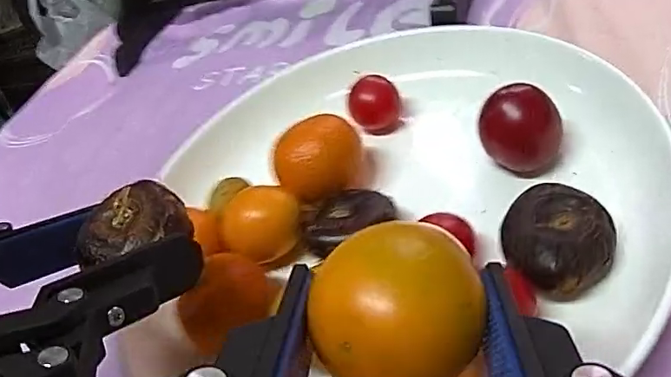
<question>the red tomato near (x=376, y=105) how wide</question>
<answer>Roughly 2.8 cm.</answer>
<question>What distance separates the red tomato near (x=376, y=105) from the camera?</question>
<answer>Roughly 27.9 cm.</answer>
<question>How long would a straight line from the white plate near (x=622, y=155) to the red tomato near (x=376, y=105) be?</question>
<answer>Roughly 12.8 cm.</answer>
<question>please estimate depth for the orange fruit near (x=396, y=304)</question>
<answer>Roughly 9.7 cm.</answer>
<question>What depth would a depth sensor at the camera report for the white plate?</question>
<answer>Roughly 21.7 cm.</answer>
